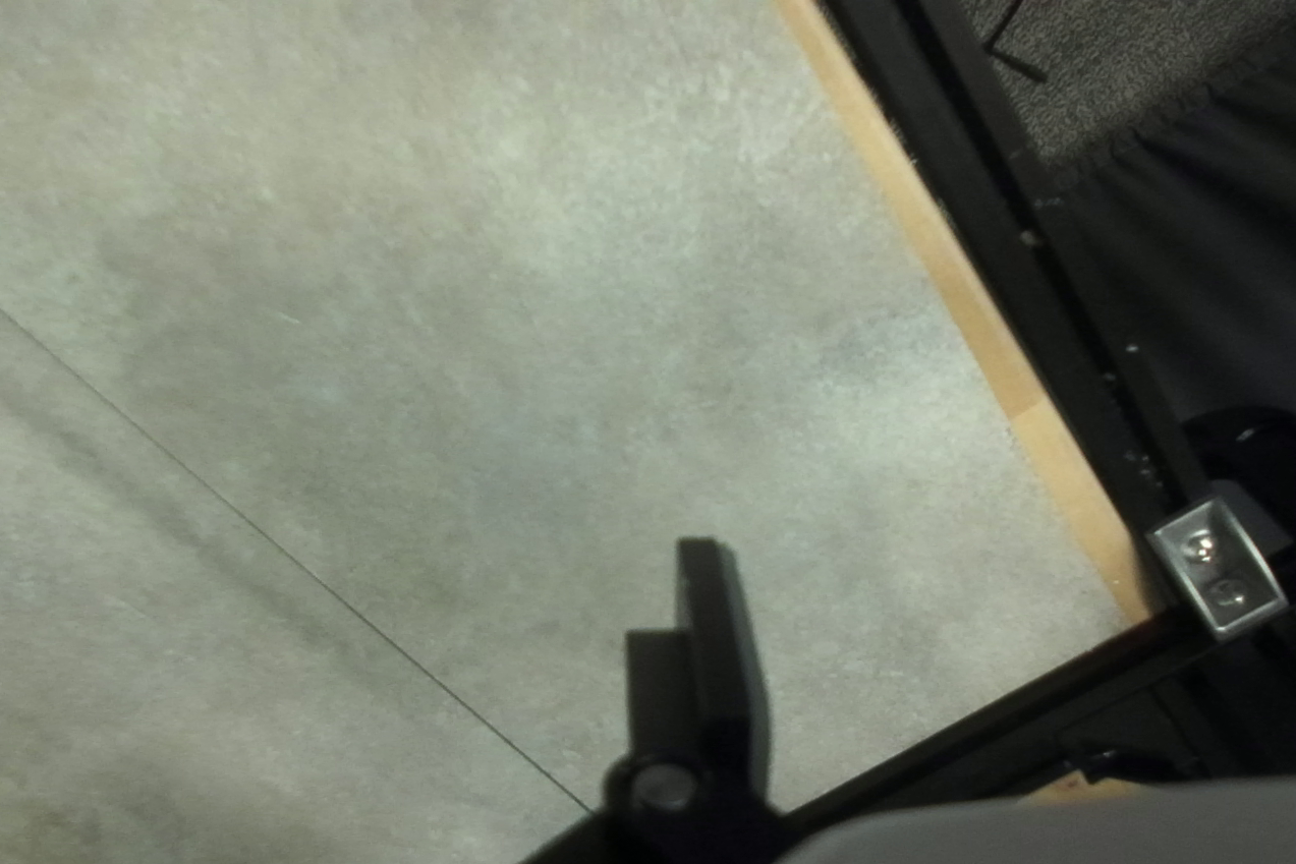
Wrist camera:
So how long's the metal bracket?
34 millimeters

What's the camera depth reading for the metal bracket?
282 millimeters

